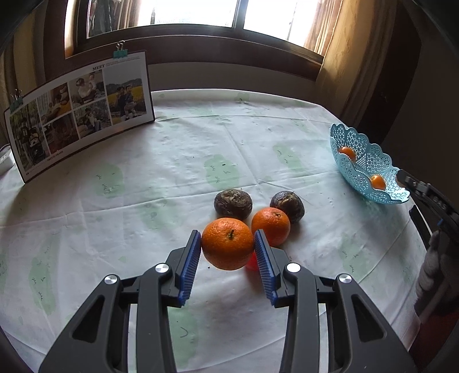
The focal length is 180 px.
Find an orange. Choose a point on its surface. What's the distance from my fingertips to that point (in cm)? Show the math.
Where the fingertips would meet: pixel (227, 235), depth ≈ 13.1 cm
Orange: pixel (227, 241), depth ≈ 11.4 cm
Ahead = object depth - fingertip depth = 11.4 - 13.1 = -1.7 cm
Right of the fingertips ≈ 0.0 cm
Down from the fingertips ≈ 0.0 cm
Straight-line distance = sqrt(ahead^2 + right^2 + down^2) = sqrt((-1.7)^2 + 0.0^2 + 0.0^2) = 1.7 cm
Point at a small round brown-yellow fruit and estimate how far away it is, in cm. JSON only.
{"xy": [378, 183], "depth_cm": 24.0}
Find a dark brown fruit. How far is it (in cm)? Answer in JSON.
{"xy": [286, 201], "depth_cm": 18.6}
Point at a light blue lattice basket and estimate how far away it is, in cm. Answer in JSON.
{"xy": [372, 162], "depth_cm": 30.8}
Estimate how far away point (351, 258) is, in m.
0.17
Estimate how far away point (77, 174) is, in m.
0.19
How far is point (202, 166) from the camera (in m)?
0.23
